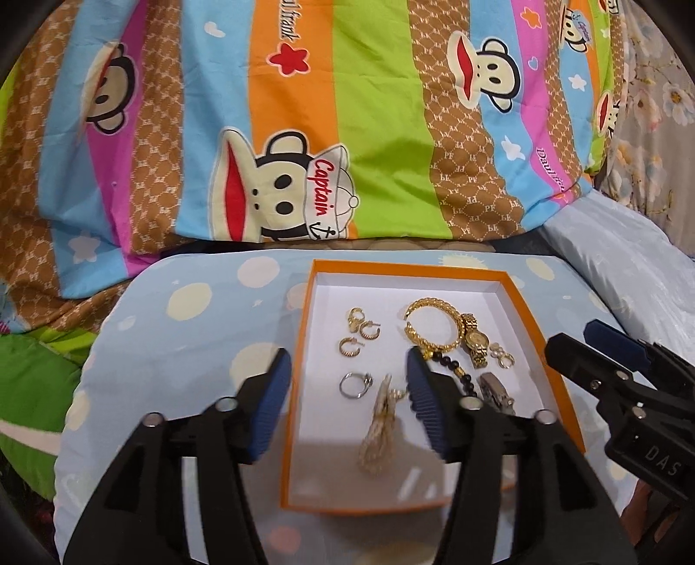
estimated depth of the gold watch near (474, 343) (millimeters):
205
closer to camera (the point at (475, 419) vs the striped cartoon-monkey blanket near (303, 131)):
point at (475, 419)
camera range to the point at (490, 441) (millimeters):
56
the point at (432, 453) z-depth (millimeters):
146
dist the point at (432, 453) to the point at (490, 441) (millimeters):
116
distance from camera to the orange-rimmed white tray near (303, 348) (millimeters):
191
